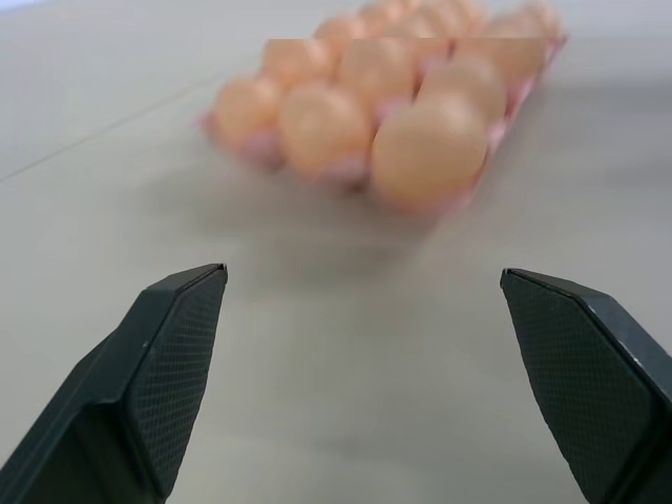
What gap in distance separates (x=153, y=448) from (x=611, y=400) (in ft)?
0.23

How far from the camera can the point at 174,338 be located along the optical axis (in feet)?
0.23

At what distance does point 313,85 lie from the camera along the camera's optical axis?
0.19 m

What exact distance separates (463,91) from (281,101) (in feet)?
0.27

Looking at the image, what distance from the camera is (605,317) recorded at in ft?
0.23

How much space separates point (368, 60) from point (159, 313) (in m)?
0.16

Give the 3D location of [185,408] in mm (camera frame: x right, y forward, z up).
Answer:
(-27, 74, -28)

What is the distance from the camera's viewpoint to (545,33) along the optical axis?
239 millimetres

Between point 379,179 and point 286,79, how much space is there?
69 millimetres

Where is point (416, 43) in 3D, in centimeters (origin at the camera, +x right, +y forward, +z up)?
(4.1, 20.8, 10.6)

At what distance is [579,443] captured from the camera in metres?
0.07

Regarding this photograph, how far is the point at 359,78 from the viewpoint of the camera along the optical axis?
7.26 inches

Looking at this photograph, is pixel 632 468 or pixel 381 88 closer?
pixel 632 468

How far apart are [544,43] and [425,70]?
0.09 metres

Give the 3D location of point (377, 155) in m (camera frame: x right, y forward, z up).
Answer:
(0.017, 0.174, 0.041)

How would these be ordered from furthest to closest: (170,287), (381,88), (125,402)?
(381,88)
(170,287)
(125,402)

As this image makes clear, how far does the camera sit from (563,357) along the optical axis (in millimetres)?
76

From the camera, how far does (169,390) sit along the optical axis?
6.8cm

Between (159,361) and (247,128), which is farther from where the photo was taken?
(247,128)

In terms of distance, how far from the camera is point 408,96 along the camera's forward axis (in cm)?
18.7

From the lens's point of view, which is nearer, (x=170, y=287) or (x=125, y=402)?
(x=125, y=402)

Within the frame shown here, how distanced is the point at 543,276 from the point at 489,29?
0.636ft

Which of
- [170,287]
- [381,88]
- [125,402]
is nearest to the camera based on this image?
[125,402]
